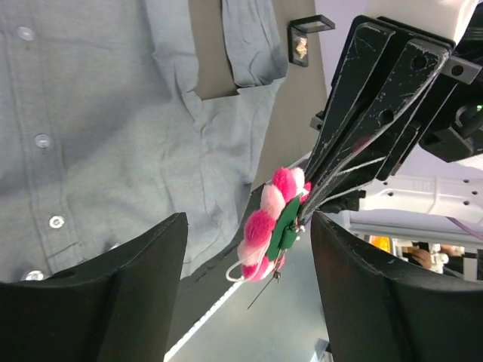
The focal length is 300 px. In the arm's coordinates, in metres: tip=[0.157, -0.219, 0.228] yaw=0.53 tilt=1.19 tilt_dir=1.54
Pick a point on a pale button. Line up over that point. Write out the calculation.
Pale button: at (57, 222)
Spot straight below the gripper: (247, 219)
Offset right in the image ≈ -0.012 m
Offset up in the image ≈ -0.014 m
Image right, in the arm's axes = (cos(yaw), sin(yaw)) = (cos(0.53), sin(0.53)) = (0.863, 0.506)
Image up, in the arm's axes = (-sin(yaw), cos(yaw)) = (-0.506, 0.863)
Move = offset right × image right + offset up × image up = -0.012 × (0.863, 0.506) + (-0.014) × (-0.506, 0.863) = (-0.003, -0.018) m
New position = tip + move = (0.157, -0.219) + (-0.003, -0.018) = (0.154, -0.237) m
Length of the move = √((-0.003)² + (-0.018)²) = 0.018 m
Already lined up (within 0.02 m)? 0.018 < 0.02, so yes
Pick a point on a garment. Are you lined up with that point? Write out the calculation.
Garment: at (113, 147)
Spot straight below the gripper: (247, 219)
Offset right in the image ≈ 0.031 m (measured in the arm's xy plane; from this camera angle, the point appears left of the landing spot)
Offset up in the image ≈ 0.058 m
Image right, in the arm's axes = (cos(yaw), sin(yaw)) = (cos(0.53), sin(0.53)) = (0.863, 0.506)
Image up, in the arm's axes = (-sin(yaw), cos(yaw)) = (-0.506, 0.863)
Move = offset right × image right + offset up × image up = 0.031 × (0.863, 0.506) + 0.058 × (-0.506, 0.863) = (-0.003, 0.066) m
New position = tip + move = (0.157, -0.219) + (-0.003, 0.066) = (0.154, -0.153) m
Length of the move = √((-0.003)² + 0.066²) = 0.066 m
Lined up (within 0.02 m)? 0.066 ≥ 0.02, so no
